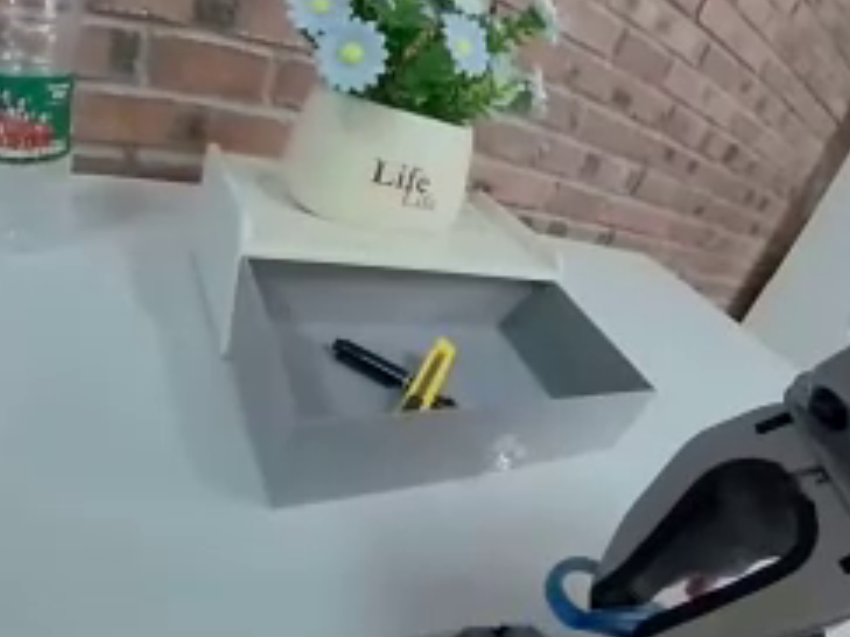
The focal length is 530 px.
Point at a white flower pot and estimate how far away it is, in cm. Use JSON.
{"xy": [362, 166], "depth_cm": 30.5}
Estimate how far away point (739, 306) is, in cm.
141.1
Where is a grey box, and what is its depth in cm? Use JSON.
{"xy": [540, 383], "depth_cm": 39.2}
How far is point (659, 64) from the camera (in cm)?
70.8
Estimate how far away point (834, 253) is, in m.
1.13
